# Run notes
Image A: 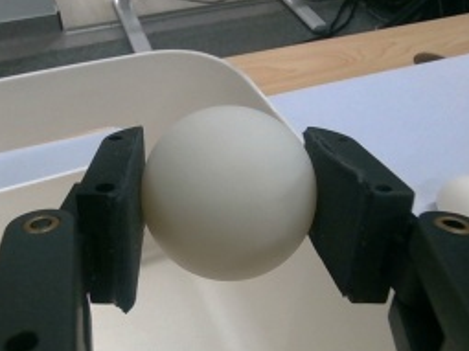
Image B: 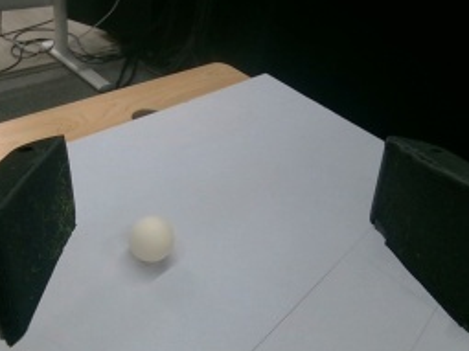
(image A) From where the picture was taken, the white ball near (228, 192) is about 9.7 centimetres away.
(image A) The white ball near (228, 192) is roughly 4.4 centimetres across.
